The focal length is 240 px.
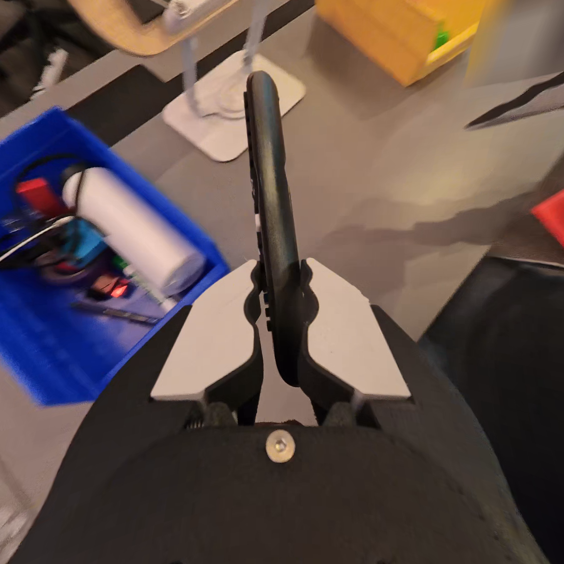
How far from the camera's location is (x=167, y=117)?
0.418 m

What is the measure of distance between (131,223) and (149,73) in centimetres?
37.2

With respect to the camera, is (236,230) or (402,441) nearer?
(402,441)

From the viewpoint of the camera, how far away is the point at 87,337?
1.057ft

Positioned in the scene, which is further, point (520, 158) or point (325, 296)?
point (520, 158)

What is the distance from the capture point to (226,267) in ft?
0.977

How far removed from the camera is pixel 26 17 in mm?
1144

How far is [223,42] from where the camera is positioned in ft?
1.551

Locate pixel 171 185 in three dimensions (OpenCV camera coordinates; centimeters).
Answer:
(-18.2, -15.8, 38.9)

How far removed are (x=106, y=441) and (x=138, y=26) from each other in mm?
357

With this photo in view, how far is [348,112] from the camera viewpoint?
0.434 m

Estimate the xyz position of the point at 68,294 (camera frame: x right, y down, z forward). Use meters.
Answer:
(-0.304, 0.017, 0.337)

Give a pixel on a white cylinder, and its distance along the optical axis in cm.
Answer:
(131, 226), 28.5 cm

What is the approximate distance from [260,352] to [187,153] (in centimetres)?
43.7

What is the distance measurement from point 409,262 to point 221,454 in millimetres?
385

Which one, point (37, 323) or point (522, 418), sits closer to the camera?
point (522, 418)

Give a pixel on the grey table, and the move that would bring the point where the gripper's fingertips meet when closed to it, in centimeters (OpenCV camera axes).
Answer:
(381,198), offset (16.5, -12.8, 24.8)

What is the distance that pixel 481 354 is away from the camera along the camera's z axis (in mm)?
325

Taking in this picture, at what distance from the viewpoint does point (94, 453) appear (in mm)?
51
